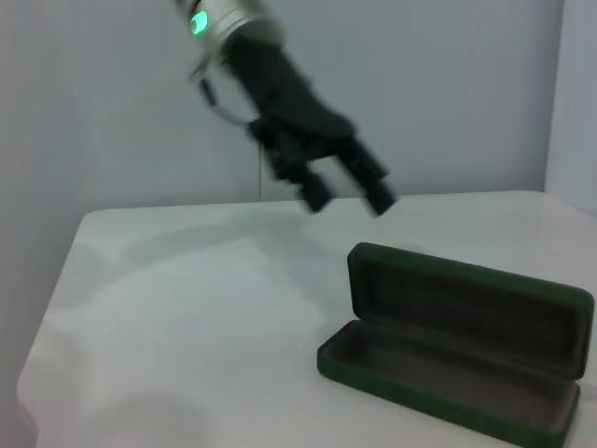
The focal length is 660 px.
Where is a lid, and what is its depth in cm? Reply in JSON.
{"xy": [507, 318], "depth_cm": 45.6}
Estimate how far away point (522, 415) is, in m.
0.408
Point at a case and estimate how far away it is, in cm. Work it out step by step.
Location: (478, 348)
Opposite edges: (438, 417), (473, 265)
Size in the image = √((473 − 438)² + (417 − 265)²) = 156 px
Real size ≈ 10.5 cm
Distance from the camera = focal length × real size ÷ size in the image = 660 × 10.5 ÷ 156 = 44.4 cm
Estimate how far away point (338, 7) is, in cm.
76.6
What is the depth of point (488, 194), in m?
0.873
